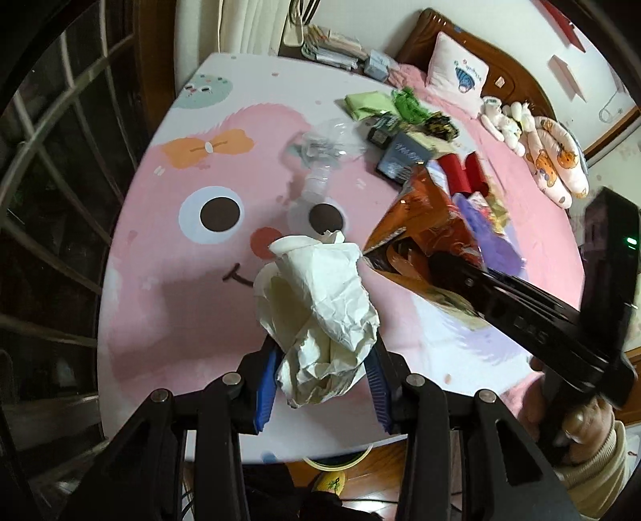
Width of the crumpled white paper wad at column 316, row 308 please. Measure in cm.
4.5 centimeters.

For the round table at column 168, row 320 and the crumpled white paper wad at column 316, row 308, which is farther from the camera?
The round table.

